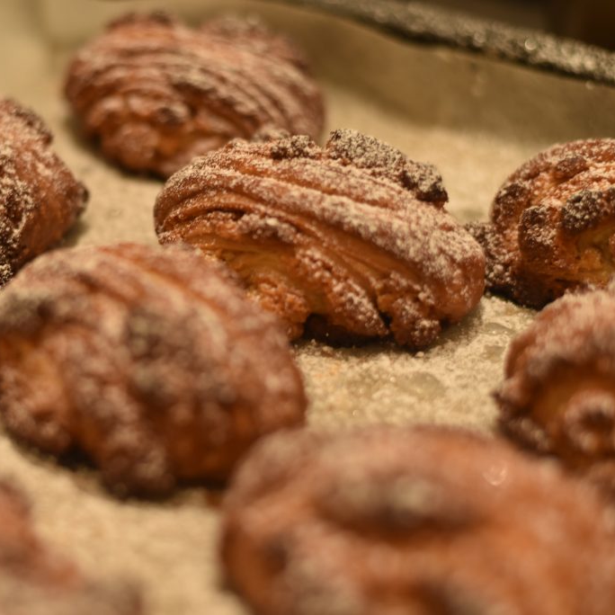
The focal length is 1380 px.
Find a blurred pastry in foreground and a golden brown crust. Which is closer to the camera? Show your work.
Blurred pastry in foreground: pixel (136, 366), depth ≈ 32.8 cm
Golden brown crust: pixel (331, 235), depth ≈ 37.9 cm
Compare the depths: 32.8 < 37.9
Answer: blurred pastry in foreground
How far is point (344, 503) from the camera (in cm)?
28.7
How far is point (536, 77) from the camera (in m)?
0.514
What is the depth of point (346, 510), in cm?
28.6
